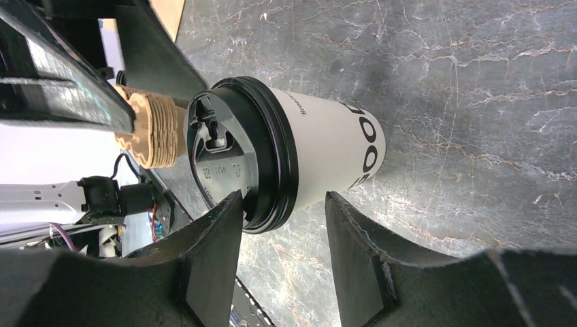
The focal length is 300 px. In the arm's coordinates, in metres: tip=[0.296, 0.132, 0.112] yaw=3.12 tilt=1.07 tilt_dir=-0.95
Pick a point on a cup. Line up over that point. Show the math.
Cup: at (287, 146)
Going straight down, the gripper lands at: (353, 183)
Gap right in the picture ≈ 0.011 m, after correcting for the viewing angle (in raw pixels, the point is left of the landing spot)
Gap up in the picture ≈ 0.026 m
Picture right, in the arm's axes = (cos(yaw), sin(yaw)) = (cos(3.12), sin(3.12)) = (-1.000, 0.022)
Picture up, in the arm's axes = (-sin(yaw), cos(yaw)) = (-0.022, -1.000)
Move = gap right × picture right + gap up × picture up = 0.011 × (-1.000, 0.022) + 0.026 × (-0.022, -1.000) = (-0.012, -0.026) m
Goal = tip + move = (0.296, 0.132) + (-0.012, -0.026) = (0.284, 0.106) m
Length of the move = √((-0.012)² + (-0.026)²) = 0.029 m
Lined up before the move (within 0.02 m)? 0.029 ≥ 0.02, so no
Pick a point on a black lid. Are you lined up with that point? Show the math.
Black lid: at (237, 157)
Going straight down, the gripper lands at: (353, 183)
Gap right in the picture ≈ -0.009 m
Gap up in the picture ≈ 0.021 m
Picture right, in the arm's axes = (cos(yaw), sin(yaw)) = (cos(3.12), sin(3.12)) = (-1.000, 0.022)
Picture up, in the arm's axes = (-sin(yaw), cos(yaw)) = (-0.022, -1.000)
Move = gap right × picture right + gap up × picture up = -0.009 × (-1.000, 0.022) + 0.021 × (-0.022, -1.000) = (0.009, -0.021) m
Goal = tip + move = (0.296, 0.132) + (0.009, -0.021) = (0.305, 0.111) m
Length of the move = √(0.009² + (-0.021)²) = 0.023 m
Lined up (within 0.02 m)? 0.023 ≥ 0.02, so no
